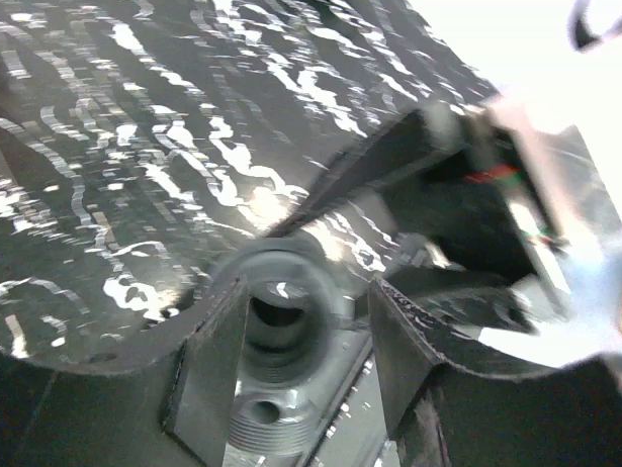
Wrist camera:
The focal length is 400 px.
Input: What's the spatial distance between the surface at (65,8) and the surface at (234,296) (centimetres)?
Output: Roughly 39.4 cm.
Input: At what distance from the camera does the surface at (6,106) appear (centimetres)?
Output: Roughly 32.8 cm.
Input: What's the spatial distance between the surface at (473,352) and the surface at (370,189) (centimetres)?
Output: Roughly 9.9 cm.
